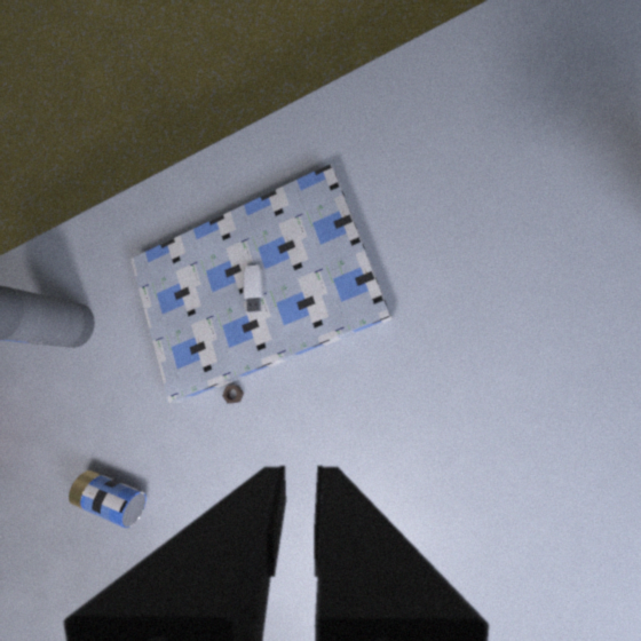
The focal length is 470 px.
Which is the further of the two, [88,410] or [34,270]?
[34,270]

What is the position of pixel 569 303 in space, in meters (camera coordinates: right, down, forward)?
(0.197, -0.013, 0.373)

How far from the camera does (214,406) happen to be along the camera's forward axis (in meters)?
0.442

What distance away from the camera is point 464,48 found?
424 millimetres

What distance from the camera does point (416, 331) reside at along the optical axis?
402mm

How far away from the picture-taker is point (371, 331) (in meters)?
0.412

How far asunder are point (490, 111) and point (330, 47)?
1008mm

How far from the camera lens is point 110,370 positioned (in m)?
0.478

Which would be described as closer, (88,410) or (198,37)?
(88,410)

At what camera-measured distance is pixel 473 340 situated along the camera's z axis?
0.388 meters

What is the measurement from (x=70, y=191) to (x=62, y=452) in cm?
118.3

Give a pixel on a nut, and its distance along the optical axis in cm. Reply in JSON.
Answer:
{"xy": [238, 395], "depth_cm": 42.8}

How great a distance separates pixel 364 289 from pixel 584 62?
0.264 metres

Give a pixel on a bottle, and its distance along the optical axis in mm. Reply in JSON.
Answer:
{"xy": [44, 319], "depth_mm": 430}

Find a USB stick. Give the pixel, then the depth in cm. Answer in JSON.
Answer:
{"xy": [253, 287], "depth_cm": 41.5}

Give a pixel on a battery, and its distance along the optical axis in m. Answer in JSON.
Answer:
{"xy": [108, 498], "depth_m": 0.424}

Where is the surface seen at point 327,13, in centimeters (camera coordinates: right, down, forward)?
(2.0, -82.6, 126.6)

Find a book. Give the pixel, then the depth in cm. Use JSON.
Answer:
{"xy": [298, 286], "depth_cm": 41.3}

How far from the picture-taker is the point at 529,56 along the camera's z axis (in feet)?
1.337

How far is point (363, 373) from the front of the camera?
40.9 centimetres

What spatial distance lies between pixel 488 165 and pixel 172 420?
14.55 inches

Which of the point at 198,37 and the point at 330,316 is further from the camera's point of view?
the point at 198,37
